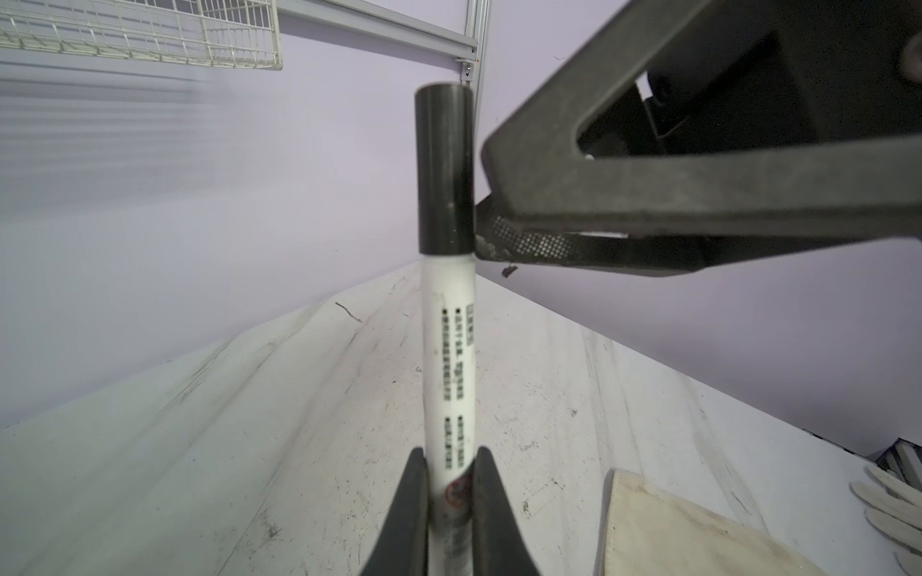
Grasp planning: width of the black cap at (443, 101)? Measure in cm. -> Best guess: 1.2 cm.
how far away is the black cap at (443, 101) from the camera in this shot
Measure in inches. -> The depth is 2.6 in.
